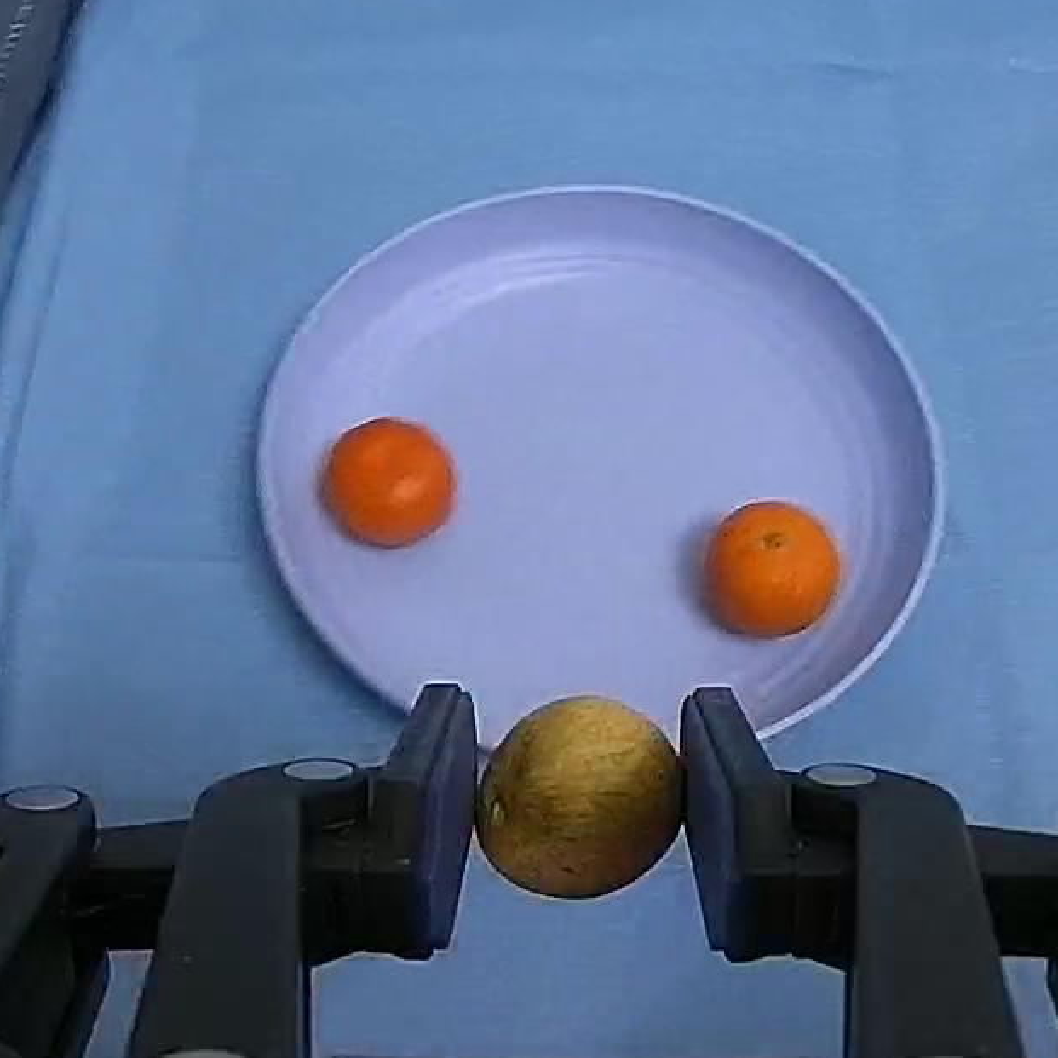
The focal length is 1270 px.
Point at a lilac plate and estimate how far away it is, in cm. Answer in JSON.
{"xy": [603, 295], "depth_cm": 41.9}
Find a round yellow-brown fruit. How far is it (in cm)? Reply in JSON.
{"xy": [581, 798], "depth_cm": 12.9}
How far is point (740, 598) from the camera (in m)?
0.345
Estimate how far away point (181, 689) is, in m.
0.339
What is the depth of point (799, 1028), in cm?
29.7
